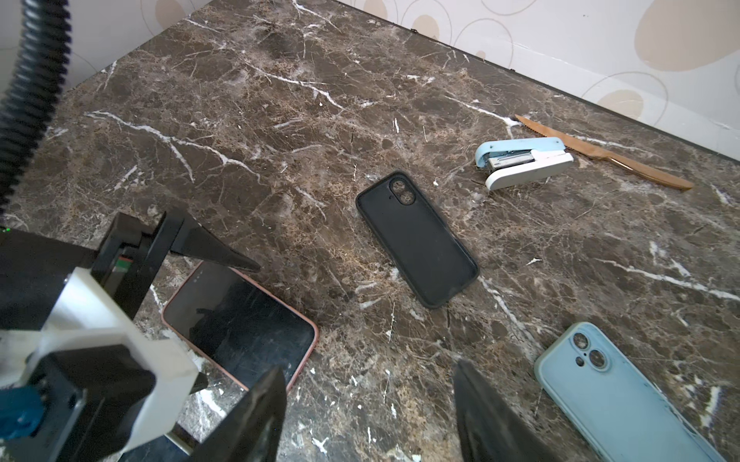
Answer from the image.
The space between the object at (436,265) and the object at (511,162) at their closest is 65 mm.
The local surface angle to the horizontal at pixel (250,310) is 1°.
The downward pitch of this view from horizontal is 65°.
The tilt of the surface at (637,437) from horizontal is 1°.
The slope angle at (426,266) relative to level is 1°.
